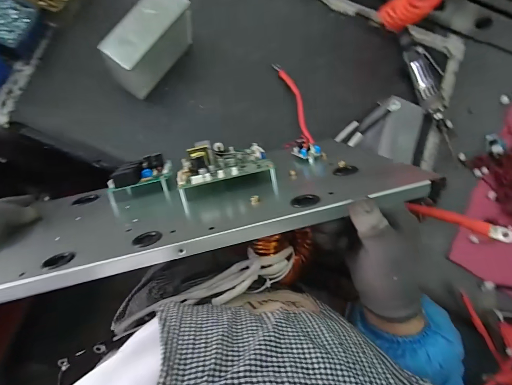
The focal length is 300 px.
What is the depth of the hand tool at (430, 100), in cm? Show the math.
Edge pixels: (408, 30), (454, 156)
Physical size across the line of sight ≈ 28.9 cm
Apparent size = √((454 - 408)² + (156 - 30)²) = 134 px
Distance from the camera = focal length × physical size / apparent size = 300 × 28.9 / 134 = 64.7 cm
